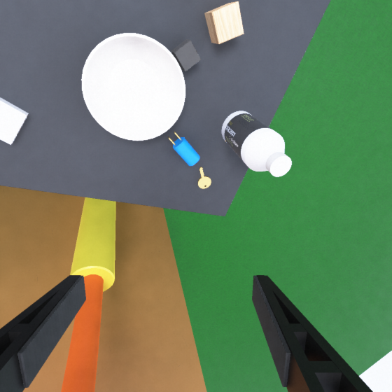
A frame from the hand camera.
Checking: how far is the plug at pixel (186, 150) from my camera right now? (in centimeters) Roughly 41.2 cm.
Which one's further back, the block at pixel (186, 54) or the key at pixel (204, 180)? The key, by depth.
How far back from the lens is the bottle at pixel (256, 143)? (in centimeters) 34.1 cm from the camera.
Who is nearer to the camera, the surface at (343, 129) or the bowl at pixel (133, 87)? The bowl at pixel (133, 87) is closer to the camera.
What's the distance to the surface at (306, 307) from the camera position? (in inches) Maybe 91.3 in.
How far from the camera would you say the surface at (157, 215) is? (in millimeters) Around 998 mm.
